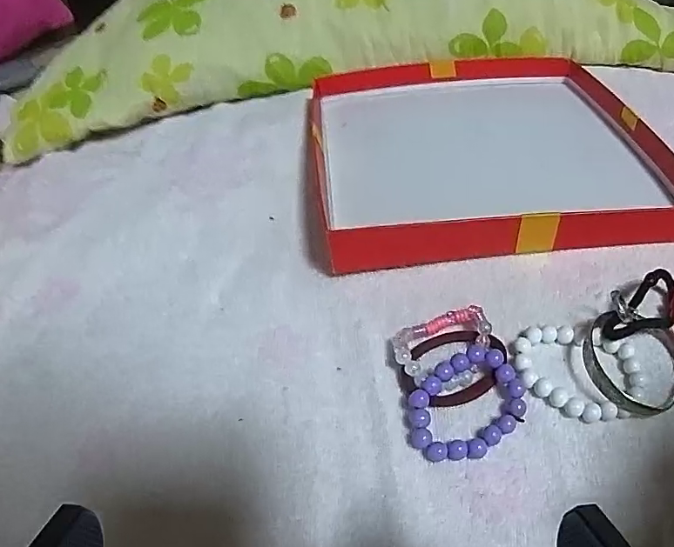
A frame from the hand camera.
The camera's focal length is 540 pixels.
depth reading for the red box located at (510, 238): 0.31 m
depth order the surface at (36, 98) vs the surface at (475, 244) - farther: The surface at (36, 98)
dist the surface at (304, 265) to the red box located at (510, 238): 0.13 m
farther from camera (the surface at (124, 210) vs the surface at (135, 136)): The surface at (135, 136)
